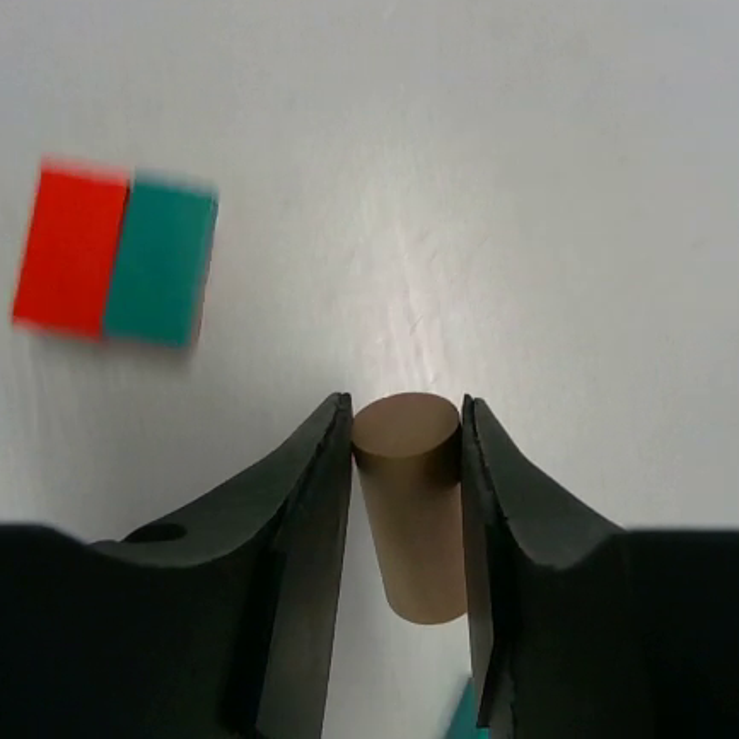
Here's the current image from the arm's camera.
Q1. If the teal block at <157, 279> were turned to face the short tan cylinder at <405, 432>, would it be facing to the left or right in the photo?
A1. right

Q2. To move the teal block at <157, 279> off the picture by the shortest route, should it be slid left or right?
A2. left

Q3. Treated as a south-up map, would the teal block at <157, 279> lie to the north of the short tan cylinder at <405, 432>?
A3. no

